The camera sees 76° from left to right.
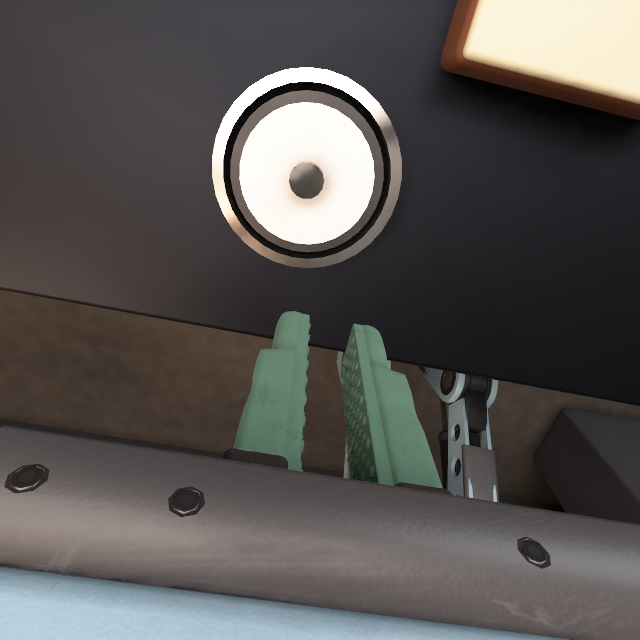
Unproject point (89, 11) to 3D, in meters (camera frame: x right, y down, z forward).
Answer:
(-0.166, -0.223, 0.295)

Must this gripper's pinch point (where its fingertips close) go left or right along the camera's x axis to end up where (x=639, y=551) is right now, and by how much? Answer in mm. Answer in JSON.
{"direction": "right", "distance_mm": 48}

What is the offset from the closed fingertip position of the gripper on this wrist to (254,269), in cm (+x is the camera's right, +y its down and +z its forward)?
(-6.3, -5.5, 22.9)

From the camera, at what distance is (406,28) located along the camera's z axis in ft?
0.985

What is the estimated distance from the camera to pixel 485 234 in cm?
36.8

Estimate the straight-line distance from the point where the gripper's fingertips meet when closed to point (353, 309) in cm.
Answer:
25.0

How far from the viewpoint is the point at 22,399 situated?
1.428 meters

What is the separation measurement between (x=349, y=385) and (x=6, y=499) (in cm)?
9.2

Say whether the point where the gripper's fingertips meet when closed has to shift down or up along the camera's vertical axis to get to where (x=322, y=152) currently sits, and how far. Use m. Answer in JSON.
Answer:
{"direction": "up", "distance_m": 0.124}

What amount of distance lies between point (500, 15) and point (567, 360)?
0.325 meters

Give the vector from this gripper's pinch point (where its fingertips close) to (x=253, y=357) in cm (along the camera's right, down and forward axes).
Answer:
(-22.3, 11.6, 120.3)

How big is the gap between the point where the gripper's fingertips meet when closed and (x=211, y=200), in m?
0.249

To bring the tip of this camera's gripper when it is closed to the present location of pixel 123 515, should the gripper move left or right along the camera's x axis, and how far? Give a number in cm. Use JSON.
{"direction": "left", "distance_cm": 2.7}

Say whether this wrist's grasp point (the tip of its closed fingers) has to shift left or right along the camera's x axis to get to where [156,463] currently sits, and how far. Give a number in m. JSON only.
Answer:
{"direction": "left", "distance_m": 0.026}

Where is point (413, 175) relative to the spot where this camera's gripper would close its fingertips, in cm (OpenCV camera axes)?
(7.7, -13.0, 19.3)

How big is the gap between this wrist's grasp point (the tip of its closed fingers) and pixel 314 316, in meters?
0.251

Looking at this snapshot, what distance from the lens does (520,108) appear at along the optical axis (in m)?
0.323

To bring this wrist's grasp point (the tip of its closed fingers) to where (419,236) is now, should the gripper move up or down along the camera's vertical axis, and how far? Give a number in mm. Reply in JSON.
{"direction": "up", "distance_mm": 83}

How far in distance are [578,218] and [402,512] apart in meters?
0.389

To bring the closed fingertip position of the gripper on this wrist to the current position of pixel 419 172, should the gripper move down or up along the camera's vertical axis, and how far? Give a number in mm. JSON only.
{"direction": "up", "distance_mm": 132}
